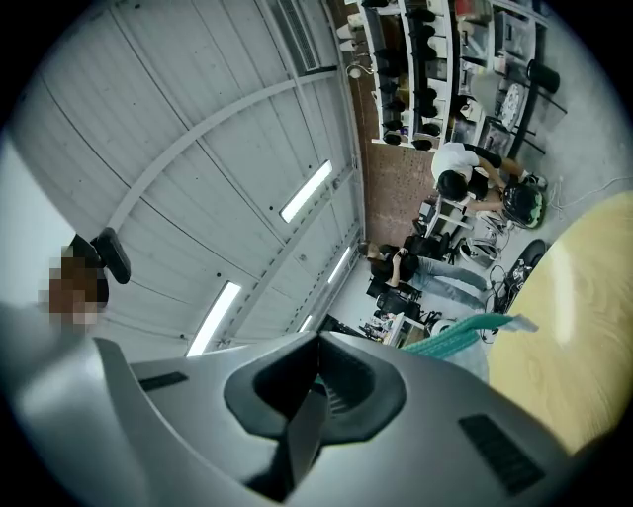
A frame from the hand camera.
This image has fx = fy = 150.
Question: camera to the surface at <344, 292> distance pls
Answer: 16.1 feet.

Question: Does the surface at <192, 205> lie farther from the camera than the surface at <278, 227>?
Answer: Nope.

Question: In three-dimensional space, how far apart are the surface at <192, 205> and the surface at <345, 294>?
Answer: 15.2 feet.

